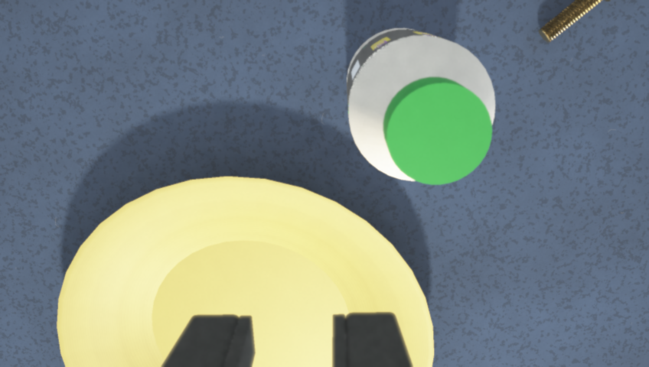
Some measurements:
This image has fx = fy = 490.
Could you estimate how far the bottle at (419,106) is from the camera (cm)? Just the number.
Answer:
13.7
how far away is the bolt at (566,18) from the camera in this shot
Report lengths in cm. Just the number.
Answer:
21.9
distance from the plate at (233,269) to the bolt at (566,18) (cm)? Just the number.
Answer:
20.9
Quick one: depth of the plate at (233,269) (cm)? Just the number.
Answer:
27.5
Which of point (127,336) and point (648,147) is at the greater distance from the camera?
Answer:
point (127,336)
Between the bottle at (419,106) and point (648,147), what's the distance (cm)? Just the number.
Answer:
17.6
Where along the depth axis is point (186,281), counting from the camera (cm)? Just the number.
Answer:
27.8
